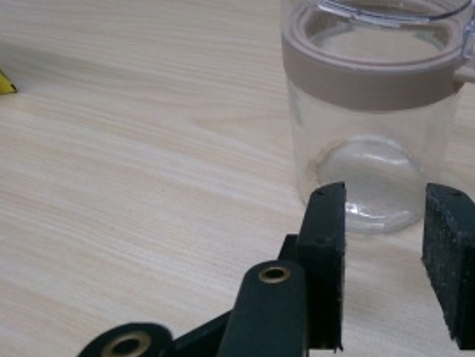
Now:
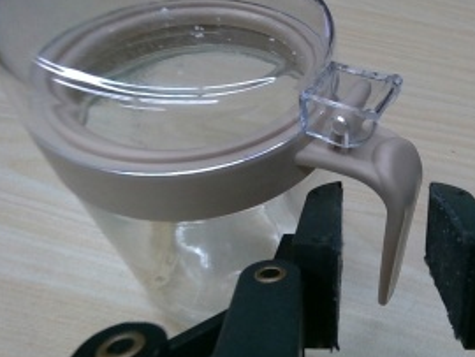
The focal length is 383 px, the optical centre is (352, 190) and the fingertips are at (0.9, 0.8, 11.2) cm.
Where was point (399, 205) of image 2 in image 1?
out of view
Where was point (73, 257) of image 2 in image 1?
[255, 184]
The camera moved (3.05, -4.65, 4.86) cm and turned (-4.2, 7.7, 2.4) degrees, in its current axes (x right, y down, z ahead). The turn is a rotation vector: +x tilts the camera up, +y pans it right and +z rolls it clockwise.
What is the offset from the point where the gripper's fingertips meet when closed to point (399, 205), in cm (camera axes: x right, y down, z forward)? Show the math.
In image 1: out of view, so can't triangulate
Estimated depth ≈ 9.3 cm
Right of the camera = (x − centre x) × depth ÷ focal length = (399 − 352) × 9.3 ÷ 383 = 1.1 cm
Down from the camera = (y − centre y) × depth ÷ focal length = (205 − 190) × 9.3 ÷ 383 = 0.4 cm
From the fingertips = (right, down, depth) − fingertips = (1.1, 0.4, 9.3) − (0.9, 0.8, 11.2) = (0.2, -0.4, -1.9) cm
Between the fingers? maybe
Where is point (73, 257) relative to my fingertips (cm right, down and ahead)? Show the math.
In image 1: (255, 184)
Lens distortion: small
With the camera's turn undone = (255, 184) rotated by (4.2, -7.7, -2.4) degrees = (197, 160)
Shift in x = 197 − 73 = 124 px
Pixels from centre = 197 − 352 = -155 px
Depth = (focal length × move right − pixels from centre × move ahead) ÷ shift = (383 × 3.05 − (-155) × 4.86) ÷ 124 = (1168.15 − (-753.3)) ÷ 124 = 1921.45 ÷ 124 = 15.5 cm
Right of the camera = (x − centre x) × depth ÷ focal length = (73 − 352) × 15.5 ÷ 383 = -11.3 cm
Down from the camera = (y − centre y) × depth ÷ focal length = (257 − 190) × 15.5 ÷ 383 = 2.7 cm
From the fingertips = (right, down, depth) − fingertips = (-11.3, 2.7, 15.5) − (0.9, 0.8, 11.2) = (-12.2, 1.9, 4.3) cm
Between the fingers? no
